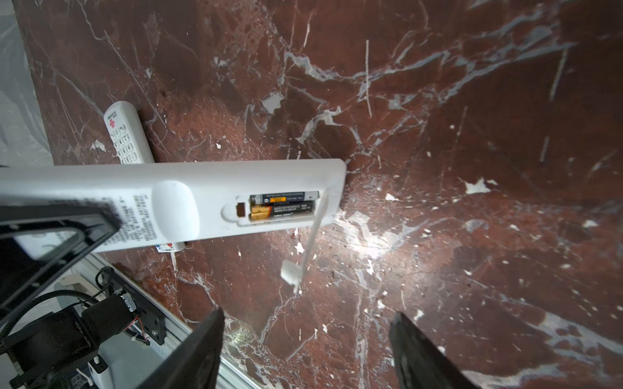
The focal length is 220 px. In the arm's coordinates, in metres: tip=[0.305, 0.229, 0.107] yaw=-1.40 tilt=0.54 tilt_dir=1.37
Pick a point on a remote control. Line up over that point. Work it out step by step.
Remote control: pixel (216, 182)
Spot straight below the gripper: (360, 232)
Error right in the image ≈ -0.063 m
Error up in the image ≈ 0.047 m
Image right, in the arm's axes = (cos(yaw), sin(yaw)) = (cos(-1.40), sin(-1.40)) = (0.170, -0.985)
Image up, in the arm's axes = (-sin(yaw), cos(yaw)) = (0.985, 0.170)
Move = error right × image right + error up × image up = -0.063 × (0.170, -0.985) + 0.047 × (0.985, 0.170) = (0.036, 0.070) m
Target = tip + move = (0.305, 0.229) + (0.036, 0.070) = (0.341, 0.299) m
Length of the move = √(0.036² + 0.070²) = 0.079 m
Lined up before the move (within 0.02 m)? 0.079 ≥ 0.02, so no
